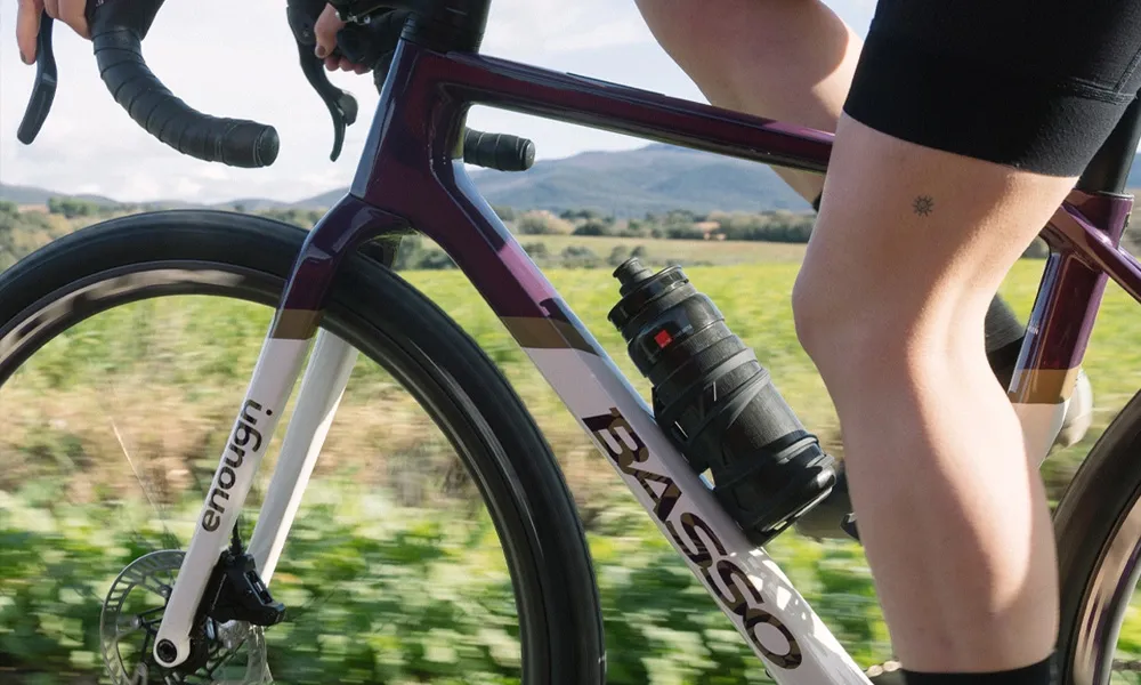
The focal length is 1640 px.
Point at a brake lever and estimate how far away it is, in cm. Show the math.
Pixel: (40, 86)
Opposite edges: (30, 144), (50, 17)
Apparent size = √((50 − 30)² + (144 − 17)²) = 129 px
True size ≈ 10.0 cm
Distance = focal length × true size / apparent size = 1640 × 10.0 / 129 = 127.1 cm
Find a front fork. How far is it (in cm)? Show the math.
Pixel: (247, 462)
Opposite edges: (161, 665), (329, 332)
Apparent size = √((329 − 161)² + (665 − 332)²) = 373 px
True size ≈ 28.8 cm
Distance = focal length × true size / apparent size = 1640 × 28.8 / 373 = 126.6 cm
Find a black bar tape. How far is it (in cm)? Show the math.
Pixel: (176, 111)
Opposite edges: (96, 54), (265, 166)
Apparent size = √((265 − 96)² + (166 − 54)²) = 203 px
True size ≈ 15.5 cm
Distance = focal length × true size / apparent size = 1640 × 15.5 / 203 = 125.2 cm
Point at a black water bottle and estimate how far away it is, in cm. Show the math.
Pixel: (719, 402)
Opposite edges: (623, 263), (796, 516)
Apparent size = √((796 − 623)² + (516 − 263)²) = 306 px
True size ≈ 21.9 cm
Distance = focal length × true size / apparent size = 1640 × 21.9 / 306 = 117.4 cm
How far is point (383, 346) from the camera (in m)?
1.24
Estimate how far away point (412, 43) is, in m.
1.21
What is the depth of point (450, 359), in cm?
122.3
